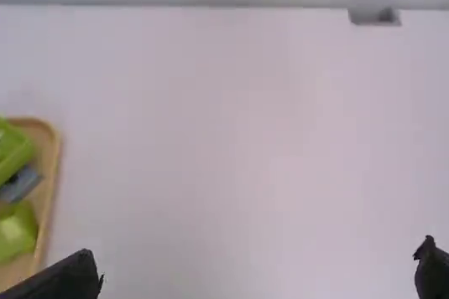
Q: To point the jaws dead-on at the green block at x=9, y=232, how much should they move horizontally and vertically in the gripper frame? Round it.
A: left: 18 centimeters, then down: 9 centimeters
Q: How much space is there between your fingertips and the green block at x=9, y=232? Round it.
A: 24 centimeters
